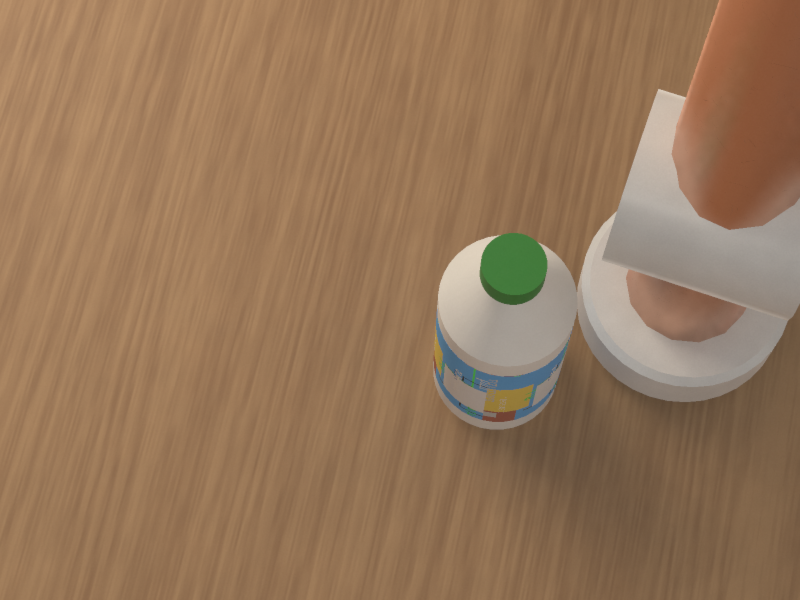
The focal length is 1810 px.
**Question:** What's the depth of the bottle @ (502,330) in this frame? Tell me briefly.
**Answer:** About 83.2 cm from the camera.

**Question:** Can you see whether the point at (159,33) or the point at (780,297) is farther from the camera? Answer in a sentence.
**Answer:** That would be the point at (159,33).

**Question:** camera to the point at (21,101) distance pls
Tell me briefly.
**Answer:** Around 101.1 cm.

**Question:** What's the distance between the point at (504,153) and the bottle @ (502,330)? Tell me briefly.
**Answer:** 19.5 cm

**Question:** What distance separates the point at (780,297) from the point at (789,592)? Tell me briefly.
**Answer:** About 18.6 cm apart.

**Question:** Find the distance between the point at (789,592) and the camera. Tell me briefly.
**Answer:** Estimated at 92.0 cm.

